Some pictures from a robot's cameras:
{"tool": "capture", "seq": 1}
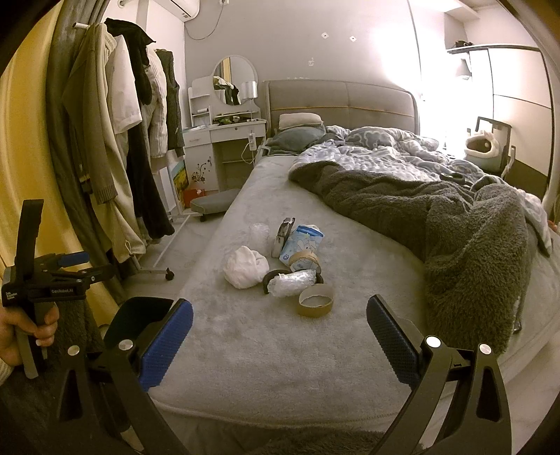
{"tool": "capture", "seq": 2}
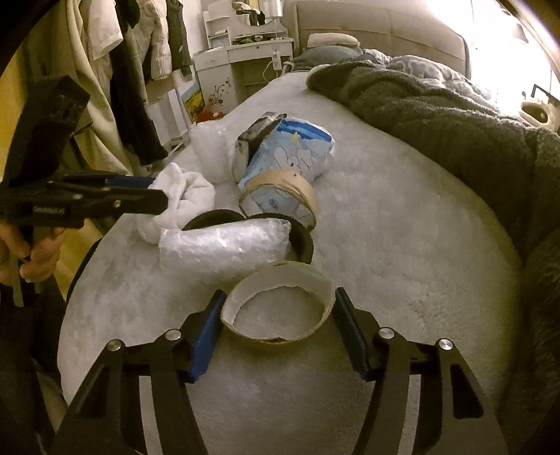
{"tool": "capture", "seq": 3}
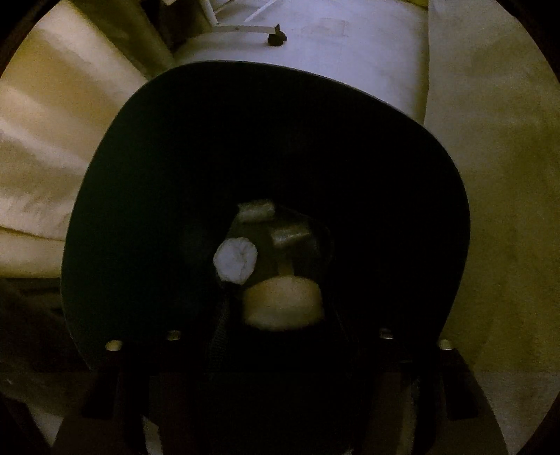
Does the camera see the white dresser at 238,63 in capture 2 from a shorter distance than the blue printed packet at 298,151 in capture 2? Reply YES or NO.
NO
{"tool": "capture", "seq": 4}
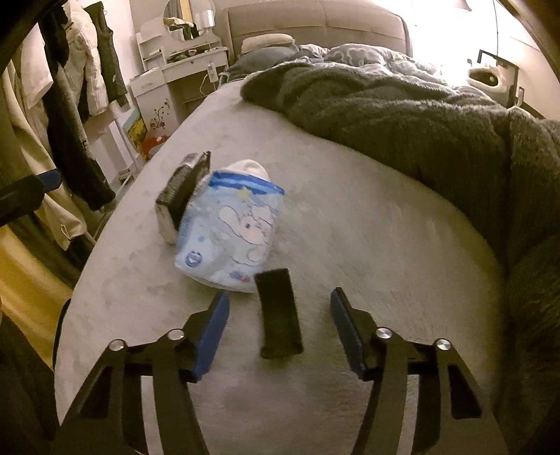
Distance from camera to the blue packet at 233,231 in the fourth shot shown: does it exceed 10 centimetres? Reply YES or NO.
YES
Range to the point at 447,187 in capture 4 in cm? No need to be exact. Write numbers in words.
Fifteen centimetres
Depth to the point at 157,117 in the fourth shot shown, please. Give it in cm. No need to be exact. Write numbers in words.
One hundred thirty-one centimetres
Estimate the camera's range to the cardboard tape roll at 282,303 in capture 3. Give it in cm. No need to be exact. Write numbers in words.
Eleven centimetres
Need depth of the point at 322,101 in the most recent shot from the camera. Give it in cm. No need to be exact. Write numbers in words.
Twenty-six centimetres
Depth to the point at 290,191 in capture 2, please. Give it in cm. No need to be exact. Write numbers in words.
Twelve centimetres
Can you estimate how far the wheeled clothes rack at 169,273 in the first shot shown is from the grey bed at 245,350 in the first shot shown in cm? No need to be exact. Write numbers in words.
Ninety-three centimetres
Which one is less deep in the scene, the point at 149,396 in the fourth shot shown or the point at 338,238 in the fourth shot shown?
The point at 149,396 in the fourth shot shown
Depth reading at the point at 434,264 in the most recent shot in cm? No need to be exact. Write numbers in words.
Thirteen centimetres
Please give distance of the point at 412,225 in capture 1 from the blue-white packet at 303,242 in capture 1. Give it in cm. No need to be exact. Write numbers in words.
Twenty-one centimetres
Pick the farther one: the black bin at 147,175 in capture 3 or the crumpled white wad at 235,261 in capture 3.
The crumpled white wad
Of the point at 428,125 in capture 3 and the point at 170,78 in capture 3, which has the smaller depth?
The point at 170,78 in capture 3
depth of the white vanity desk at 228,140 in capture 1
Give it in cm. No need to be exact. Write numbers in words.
One hundred eighty centimetres
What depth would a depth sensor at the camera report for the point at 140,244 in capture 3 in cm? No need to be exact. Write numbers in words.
Seventeen centimetres
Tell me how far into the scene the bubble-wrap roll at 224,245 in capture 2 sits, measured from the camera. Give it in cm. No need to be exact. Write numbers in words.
Ten centimetres
